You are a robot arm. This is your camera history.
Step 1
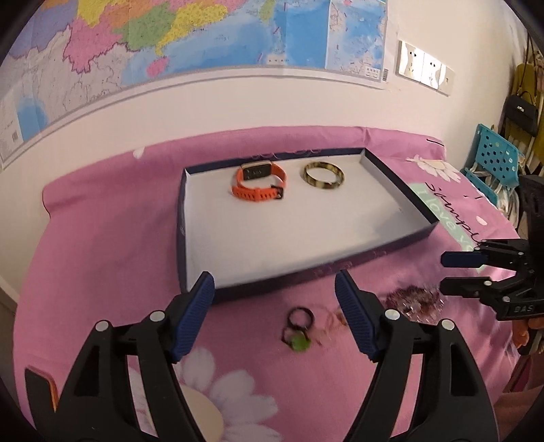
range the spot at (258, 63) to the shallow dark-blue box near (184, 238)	28.2 centimeters.
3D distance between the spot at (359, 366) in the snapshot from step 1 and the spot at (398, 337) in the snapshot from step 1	10.6 centimeters.
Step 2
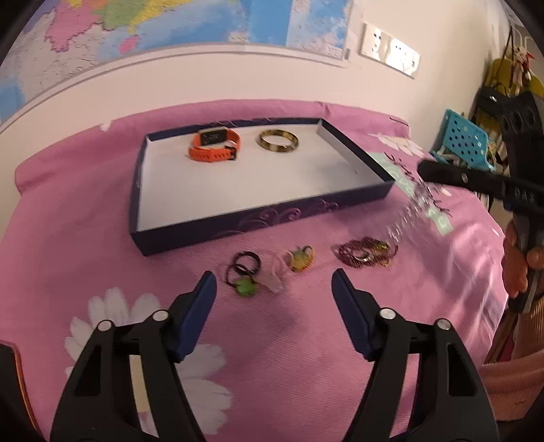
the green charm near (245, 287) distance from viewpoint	14.9 centimeters.
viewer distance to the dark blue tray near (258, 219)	18.2 centimeters.
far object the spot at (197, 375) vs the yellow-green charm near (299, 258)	The yellow-green charm near (299, 258).
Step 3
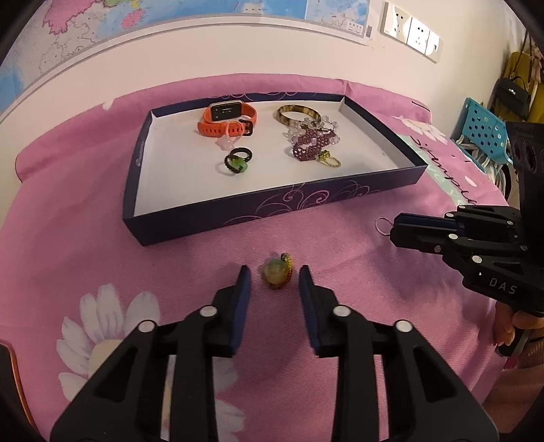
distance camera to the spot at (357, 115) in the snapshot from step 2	43.8 centimeters.
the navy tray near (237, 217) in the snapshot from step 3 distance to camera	14.5 centimeters.
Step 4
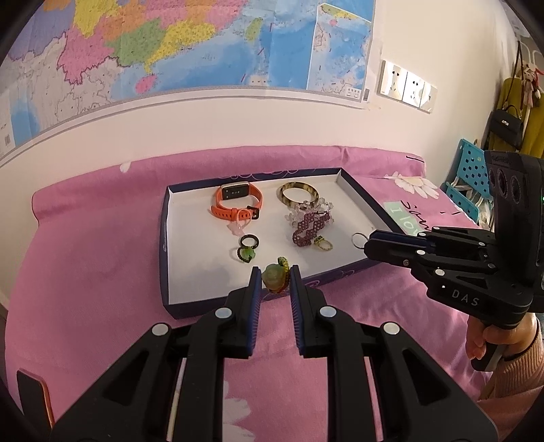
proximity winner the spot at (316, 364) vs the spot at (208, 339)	The spot at (208, 339).
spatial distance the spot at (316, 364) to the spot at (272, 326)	5.5 centimeters.
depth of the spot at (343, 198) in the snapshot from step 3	17.7 centimeters.
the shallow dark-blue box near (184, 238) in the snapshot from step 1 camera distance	18.7 centimeters.
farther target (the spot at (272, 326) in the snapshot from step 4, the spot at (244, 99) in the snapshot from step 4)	The spot at (244, 99) in the snapshot from step 4.
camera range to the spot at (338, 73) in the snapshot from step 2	36.1 centimeters.
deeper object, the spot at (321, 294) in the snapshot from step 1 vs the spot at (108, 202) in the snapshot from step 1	The spot at (108, 202) in the snapshot from step 1.
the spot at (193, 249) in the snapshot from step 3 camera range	13.6 centimeters.
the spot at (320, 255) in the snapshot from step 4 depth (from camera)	24.6 centimeters.
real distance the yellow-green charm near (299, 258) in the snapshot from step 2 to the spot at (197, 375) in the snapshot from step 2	11.9 centimeters.
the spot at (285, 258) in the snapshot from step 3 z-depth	12.9 centimeters.
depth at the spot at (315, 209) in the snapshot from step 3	16.9 centimeters.
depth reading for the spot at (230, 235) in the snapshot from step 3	14.6 centimeters.
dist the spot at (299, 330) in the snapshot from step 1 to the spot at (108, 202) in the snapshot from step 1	33.3 centimeters.
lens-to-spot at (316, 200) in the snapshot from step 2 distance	19.5 centimeters.
